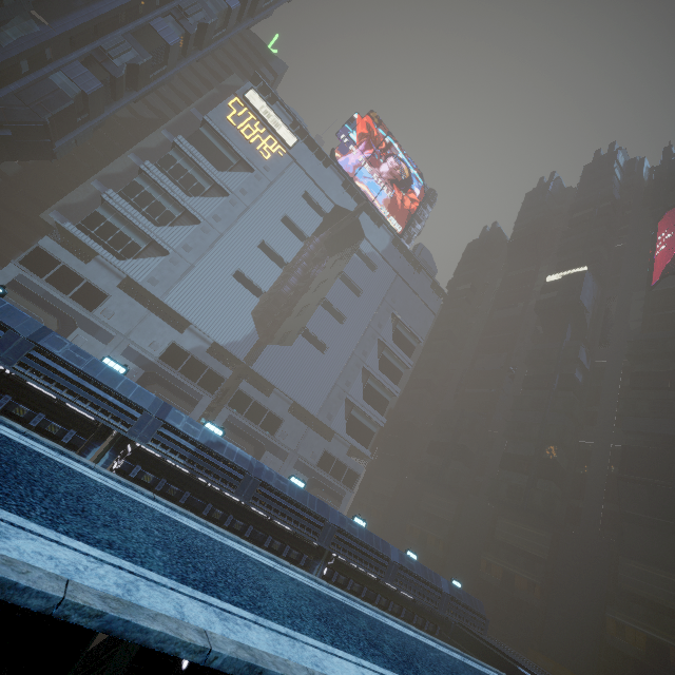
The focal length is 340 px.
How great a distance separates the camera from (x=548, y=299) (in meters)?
51.5

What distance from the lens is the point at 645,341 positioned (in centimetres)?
3912

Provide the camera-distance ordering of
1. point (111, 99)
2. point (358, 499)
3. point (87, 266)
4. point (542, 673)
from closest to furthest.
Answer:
1. point (542, 673)
2. point (87, 266)
3. point (111, 99)
4. point (358, 499)

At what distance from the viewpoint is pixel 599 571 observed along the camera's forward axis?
32.1 m

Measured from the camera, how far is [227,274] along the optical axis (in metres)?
44.9

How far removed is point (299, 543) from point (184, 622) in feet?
62.0

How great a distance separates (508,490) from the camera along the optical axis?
39.3 meters

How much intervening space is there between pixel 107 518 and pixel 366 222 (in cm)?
6036

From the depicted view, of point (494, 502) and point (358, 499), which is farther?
point (358, 499)

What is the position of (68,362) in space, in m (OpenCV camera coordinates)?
(-11.56, 1.06, 14.48)

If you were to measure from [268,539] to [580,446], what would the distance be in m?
39.8

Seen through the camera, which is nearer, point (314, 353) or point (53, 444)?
point (53, 444)

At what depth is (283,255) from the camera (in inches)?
1961

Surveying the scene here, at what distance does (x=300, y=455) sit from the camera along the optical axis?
47.3 meters

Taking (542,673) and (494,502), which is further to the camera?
(494,502)

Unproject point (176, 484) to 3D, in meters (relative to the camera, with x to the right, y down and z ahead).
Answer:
(-8.14, 7.44, 17.08)

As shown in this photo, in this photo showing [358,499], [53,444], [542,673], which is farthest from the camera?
[358,499]

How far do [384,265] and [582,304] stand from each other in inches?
1195

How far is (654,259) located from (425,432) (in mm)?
42005

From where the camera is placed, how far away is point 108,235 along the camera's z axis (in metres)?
38.5

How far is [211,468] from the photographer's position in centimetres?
1698

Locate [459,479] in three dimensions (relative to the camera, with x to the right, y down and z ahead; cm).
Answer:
(1647, 1918, 4562)

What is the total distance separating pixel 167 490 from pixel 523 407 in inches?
1721
